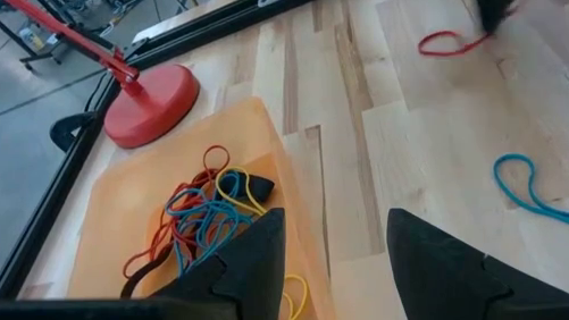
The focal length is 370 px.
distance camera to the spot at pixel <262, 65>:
19.8 inches
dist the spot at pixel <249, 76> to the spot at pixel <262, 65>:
1.0 inches
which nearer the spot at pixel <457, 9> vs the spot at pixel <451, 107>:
the spot at pixel <451, 107>
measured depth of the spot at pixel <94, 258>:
13.1 inches
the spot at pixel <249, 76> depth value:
19.7 inches
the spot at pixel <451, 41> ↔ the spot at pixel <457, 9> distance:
2.2 inches
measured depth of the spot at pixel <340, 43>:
18.0 inches
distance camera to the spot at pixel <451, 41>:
14.7 inches
